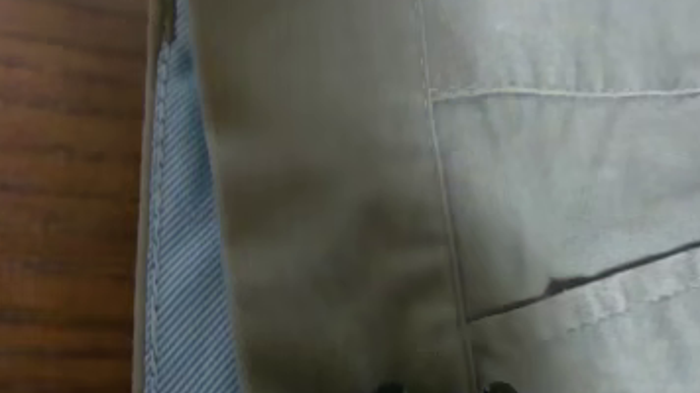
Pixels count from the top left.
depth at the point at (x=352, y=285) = 11.0 cm
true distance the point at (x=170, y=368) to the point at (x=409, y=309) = 3.9 cm
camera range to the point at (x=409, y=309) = 11.1 cm
